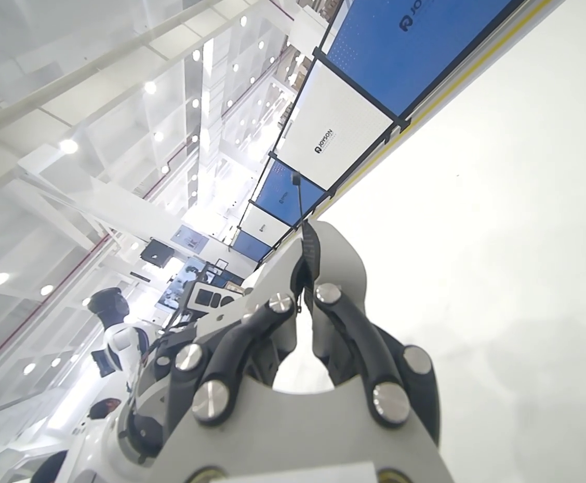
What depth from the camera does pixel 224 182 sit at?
18.780 ft

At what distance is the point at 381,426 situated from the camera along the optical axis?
0.177 ft

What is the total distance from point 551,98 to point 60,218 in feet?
16.103

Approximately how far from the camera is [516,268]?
153 millimetres

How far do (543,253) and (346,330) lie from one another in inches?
6.84

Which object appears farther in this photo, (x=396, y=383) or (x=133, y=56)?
(x=133, y=56)

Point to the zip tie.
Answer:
[301, 200]

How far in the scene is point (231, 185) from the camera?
5.754 meters

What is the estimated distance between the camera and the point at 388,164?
1.563 ft

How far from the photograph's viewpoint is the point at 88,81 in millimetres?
2982

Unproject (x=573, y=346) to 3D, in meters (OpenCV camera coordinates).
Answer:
(0.152, 0.057, 0.107)

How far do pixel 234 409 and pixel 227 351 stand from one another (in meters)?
0.015

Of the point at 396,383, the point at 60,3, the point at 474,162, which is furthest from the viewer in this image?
the point at 60,3

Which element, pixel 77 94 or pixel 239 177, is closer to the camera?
pixel 77 94

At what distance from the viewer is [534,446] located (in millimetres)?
105

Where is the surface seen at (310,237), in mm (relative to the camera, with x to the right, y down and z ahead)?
(9, -2, 111)

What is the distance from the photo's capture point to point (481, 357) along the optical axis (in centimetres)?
14.9
